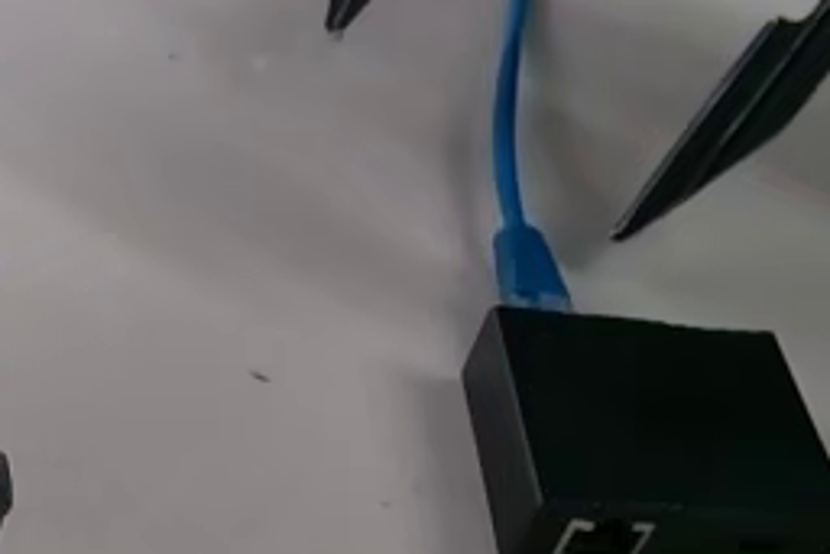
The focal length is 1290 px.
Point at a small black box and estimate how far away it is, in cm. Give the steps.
Position in the image: (650, 448)
Edges: (475, 438), (828, 454)
Size in pixels = sqrt((828 - 475)**2 + (454 - 438)**2) = 353 px
Physical size ~ 5.9 cm
Depth = focal length * physical size / size in pixels = 1290 * 5.9 / 353 = 21.6 cm
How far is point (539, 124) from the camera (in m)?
0.294
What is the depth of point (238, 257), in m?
0.245
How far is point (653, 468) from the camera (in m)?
0.204
